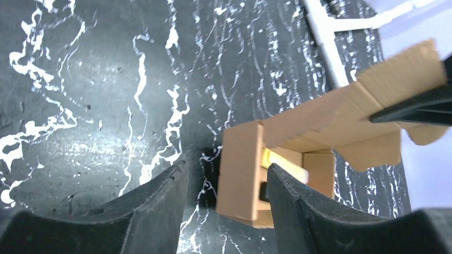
the brown corrugated cardboard box seen at (327, 124) camera distance	7.8 inches
the brown corrugated cardboard box seen at (327, 124) L-R distance from jaws	right: 3.2 inches
